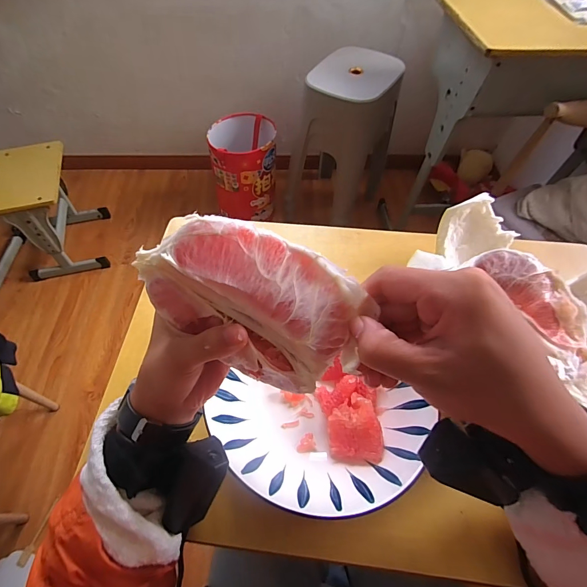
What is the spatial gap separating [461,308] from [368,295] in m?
0.047

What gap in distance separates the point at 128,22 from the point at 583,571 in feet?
5.698

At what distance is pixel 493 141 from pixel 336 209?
96.9 centimetres

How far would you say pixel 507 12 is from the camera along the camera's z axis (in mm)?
979

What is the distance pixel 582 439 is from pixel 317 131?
1193 millimetres

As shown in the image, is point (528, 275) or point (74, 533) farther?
point (528, 275)

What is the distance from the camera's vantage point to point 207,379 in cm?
24.0

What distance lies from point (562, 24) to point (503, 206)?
424 mm

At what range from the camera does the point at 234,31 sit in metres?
1.314

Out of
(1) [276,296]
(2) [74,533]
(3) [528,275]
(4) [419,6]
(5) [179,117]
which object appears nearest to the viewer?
(1) [276,296]

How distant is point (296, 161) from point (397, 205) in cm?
51.0

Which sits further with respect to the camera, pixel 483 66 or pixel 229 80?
pixel 229 80

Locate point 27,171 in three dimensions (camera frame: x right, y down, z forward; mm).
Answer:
(-925, -421, 1121)

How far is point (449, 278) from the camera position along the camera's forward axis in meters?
0.166

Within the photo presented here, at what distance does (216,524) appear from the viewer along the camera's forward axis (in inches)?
11.46

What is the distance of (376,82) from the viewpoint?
1126mm

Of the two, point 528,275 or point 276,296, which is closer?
point 276,296

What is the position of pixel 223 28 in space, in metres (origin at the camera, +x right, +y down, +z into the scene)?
(-0.269, -0.991, 1.308)

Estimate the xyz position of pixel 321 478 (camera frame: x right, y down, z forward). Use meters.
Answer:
(0.023, 0.161, 0.293)

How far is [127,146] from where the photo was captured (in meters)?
1.552

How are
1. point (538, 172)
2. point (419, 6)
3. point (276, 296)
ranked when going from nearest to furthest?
point (276, 296), point (419, 6), point (538, 172)

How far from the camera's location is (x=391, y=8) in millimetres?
1268

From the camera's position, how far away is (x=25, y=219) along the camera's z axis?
107.5 centimetres
